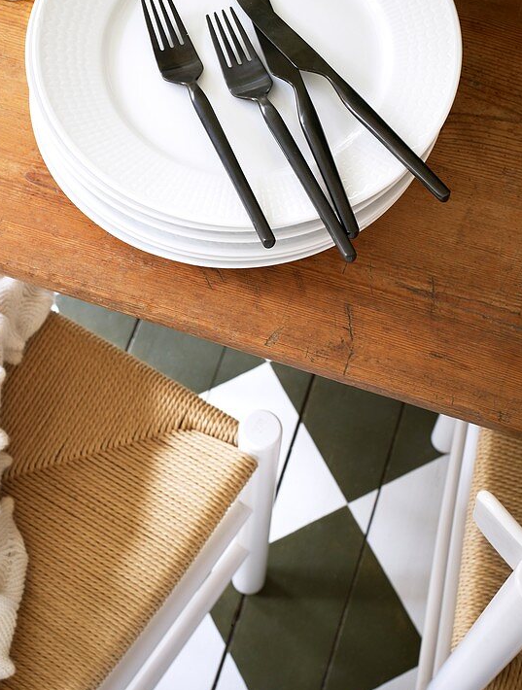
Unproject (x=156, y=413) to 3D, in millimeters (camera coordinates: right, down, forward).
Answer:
(-102, 66, 926)

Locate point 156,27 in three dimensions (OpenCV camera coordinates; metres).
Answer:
(-0.08, -0.25, 0.74)

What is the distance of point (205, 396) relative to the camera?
4.93 feet

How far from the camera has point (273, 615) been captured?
4.59 feet

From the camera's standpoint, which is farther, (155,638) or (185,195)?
(155,638)

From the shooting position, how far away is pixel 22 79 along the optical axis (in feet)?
2.55

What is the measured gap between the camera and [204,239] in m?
0.69

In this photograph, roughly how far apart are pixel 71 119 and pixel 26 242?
0.10 metres

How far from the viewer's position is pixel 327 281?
73 cm

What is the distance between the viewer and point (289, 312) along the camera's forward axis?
720 millimetres

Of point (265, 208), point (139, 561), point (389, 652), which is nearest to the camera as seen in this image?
point (265, 208)

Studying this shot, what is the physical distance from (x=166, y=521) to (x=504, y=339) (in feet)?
1.18

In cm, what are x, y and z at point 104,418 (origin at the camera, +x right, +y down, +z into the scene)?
(-15, 7, 93)

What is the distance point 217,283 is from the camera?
73 centimetres

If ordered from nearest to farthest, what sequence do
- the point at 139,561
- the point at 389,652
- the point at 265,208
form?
the point at 265,208
the point at 139,561
the point at 389,652

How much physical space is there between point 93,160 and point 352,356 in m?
0.24

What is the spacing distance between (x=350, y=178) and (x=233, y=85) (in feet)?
0.39

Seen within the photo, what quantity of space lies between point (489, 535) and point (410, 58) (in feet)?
1.26

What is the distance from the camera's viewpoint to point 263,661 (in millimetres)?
1372

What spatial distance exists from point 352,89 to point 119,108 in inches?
7.0

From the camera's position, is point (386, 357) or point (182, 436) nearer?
point (386, 357)

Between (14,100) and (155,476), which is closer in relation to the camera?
(14,100)

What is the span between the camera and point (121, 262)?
2.39ft
